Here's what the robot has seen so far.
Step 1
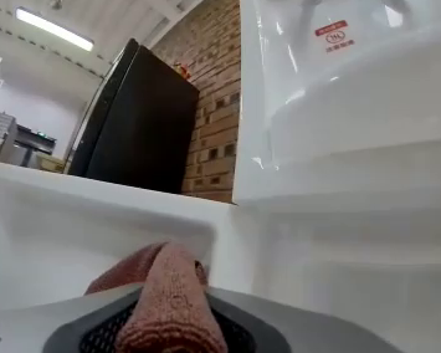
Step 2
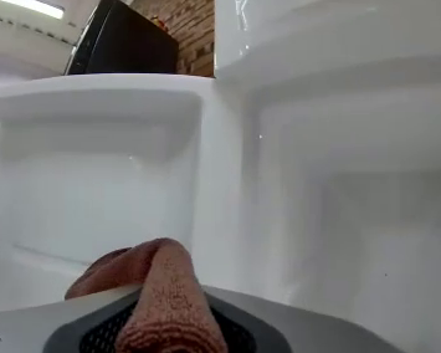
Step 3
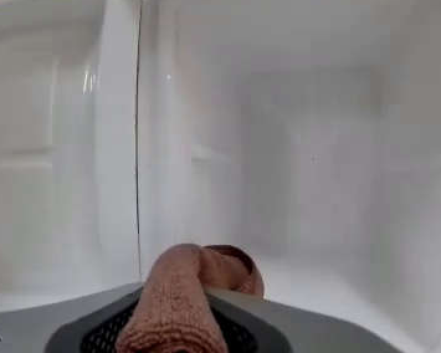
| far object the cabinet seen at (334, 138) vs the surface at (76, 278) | the cabinet seen at (334, 138) |
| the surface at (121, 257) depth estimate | 122 mm |
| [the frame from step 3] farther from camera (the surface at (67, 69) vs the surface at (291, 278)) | the surface at (291, 278) |
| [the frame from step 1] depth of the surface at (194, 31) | 1446 mm |
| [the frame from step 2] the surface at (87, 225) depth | 133 mm |
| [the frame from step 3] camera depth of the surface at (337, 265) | 236 mm |
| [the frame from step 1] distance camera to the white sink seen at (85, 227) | 141 mm |
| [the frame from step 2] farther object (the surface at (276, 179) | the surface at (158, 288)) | the surface at (276, 179) |
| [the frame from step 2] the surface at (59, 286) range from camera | 116 mm |
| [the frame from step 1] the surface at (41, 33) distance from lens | 1860 mm |
